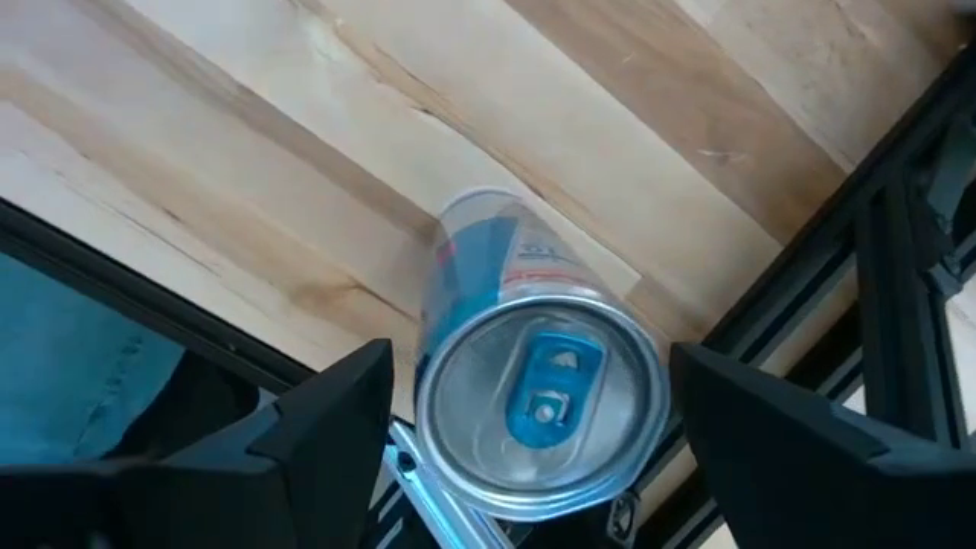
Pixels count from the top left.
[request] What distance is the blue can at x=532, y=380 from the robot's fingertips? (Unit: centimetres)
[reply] Around 0.9 cm.
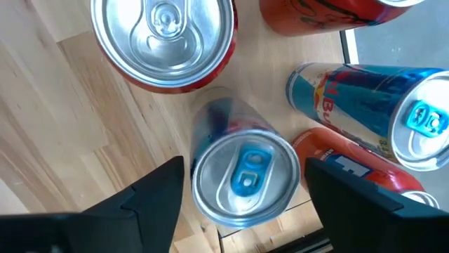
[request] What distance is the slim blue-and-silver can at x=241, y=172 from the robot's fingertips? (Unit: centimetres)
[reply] Around 0.7 cm.
